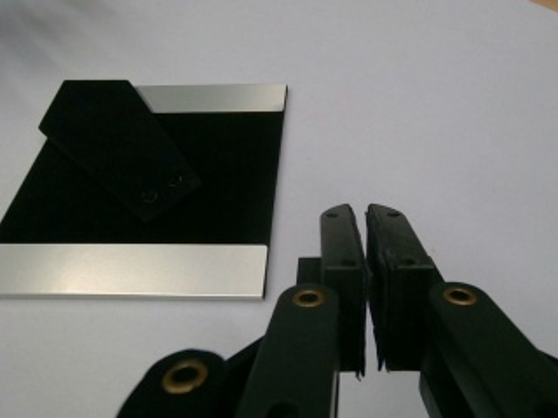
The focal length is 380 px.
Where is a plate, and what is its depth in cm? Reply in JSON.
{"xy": [133, 201], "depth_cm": 22.2}
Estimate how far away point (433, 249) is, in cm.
20.5
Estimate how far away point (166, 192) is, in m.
0.228
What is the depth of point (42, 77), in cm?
29.1
